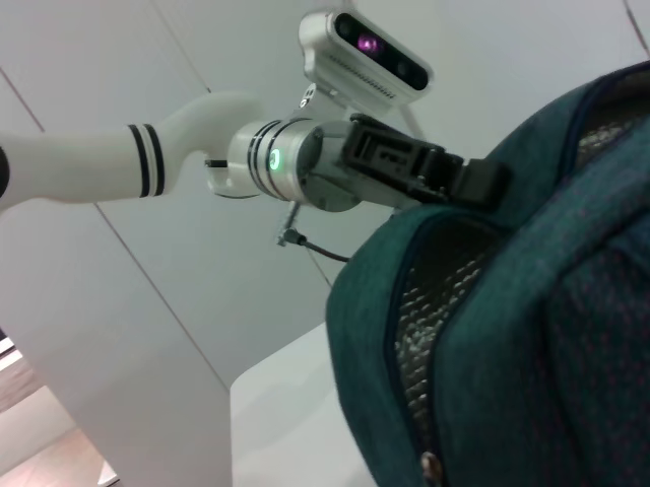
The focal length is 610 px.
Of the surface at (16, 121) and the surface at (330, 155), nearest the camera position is the surface at (330, 155).
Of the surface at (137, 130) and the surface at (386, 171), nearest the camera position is the surface at (386, 171).
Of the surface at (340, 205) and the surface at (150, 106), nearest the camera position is the surface at (340, 205).
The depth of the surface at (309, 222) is 1.492 m.
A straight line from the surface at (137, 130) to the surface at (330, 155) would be 0.190 m long.
